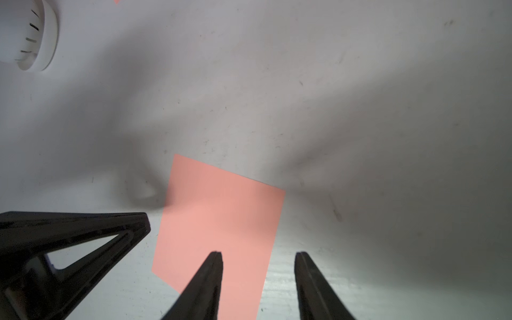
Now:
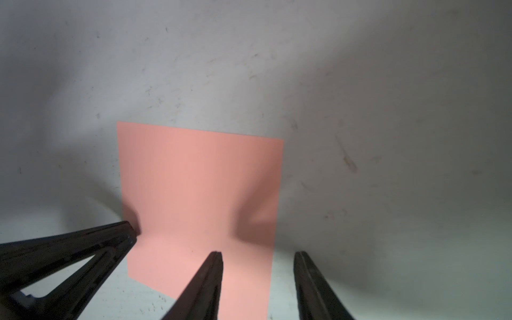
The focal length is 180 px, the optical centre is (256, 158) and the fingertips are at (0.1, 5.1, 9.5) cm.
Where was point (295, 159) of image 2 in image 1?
[298, 205]
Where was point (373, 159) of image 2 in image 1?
[354, 214]
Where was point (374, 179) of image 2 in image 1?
[352, 228]
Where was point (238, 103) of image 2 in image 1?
[266, 161]
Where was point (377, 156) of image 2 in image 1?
[356, 212]
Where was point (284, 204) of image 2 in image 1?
[282, 236]
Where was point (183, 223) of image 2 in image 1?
[204, 237]
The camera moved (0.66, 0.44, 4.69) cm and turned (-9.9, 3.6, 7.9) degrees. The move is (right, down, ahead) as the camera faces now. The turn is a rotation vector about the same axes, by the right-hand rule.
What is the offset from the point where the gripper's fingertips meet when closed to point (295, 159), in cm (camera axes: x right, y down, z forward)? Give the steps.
Match in image 1: (298, 205)
Lens distortion: small
With the camera's turn undone = (298, 205) rotated by (9.9, -3.6, -7.9) degrees = (289, 167)
Parallax in y = 167 - 159 = 8 px, too small to triangulate
Depth ≈ 9.1 cm
Right of the camera = (x - centre x) · depth / focal length = (295 - 256) · 9.1 / 180 = 2.0 cm
Down from the camera = (y - centre y) · depth / focal length = (159 - 158) · 9.1 / 180 = 0.1 cm
From the fingertips = (right, down, depth) - fingertips = (2.0, 0.1, 9.1) - (0.1, 5.1, 9.5) = (1.9, -5.0, -0.4) cm
Between the fingers? no
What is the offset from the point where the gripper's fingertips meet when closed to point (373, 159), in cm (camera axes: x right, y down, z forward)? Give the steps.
Match in image 1: (354, 214)
Lens distortion: small
With the camera's turn undone = (354, 214) rotated by (9.9, -3.6, -7.9) degrees = (341, 168)
Parallax in x = 341 - 373 = -32 px
Pixels from centre = 341 - 256 = 85 px
Depth = (focal length · move right - pixels from centre · move ahead) / parallax = (180 · 0.66 - 85 · 4.69) / (-32) = (118.8 - 398.65) / (-32) = -279.85 / (-32) = 8.7 cm
Right of the camera = (x - centre x) · depth / focal length = (373 - 256) · 8.7 / 180 = 5.7 cm
Down from the camera = (y - centre y) · depth / focal length = (159 - 158) · 8.7 / 180 = 0.0 cm
From the fingertips = (right, down, depth) - fingertips = (5.7, 0.0, 8.7) - (0.1, 5.1, 9.5) = (5.6, -5.1, -0.8) cm
Between the fingers? no
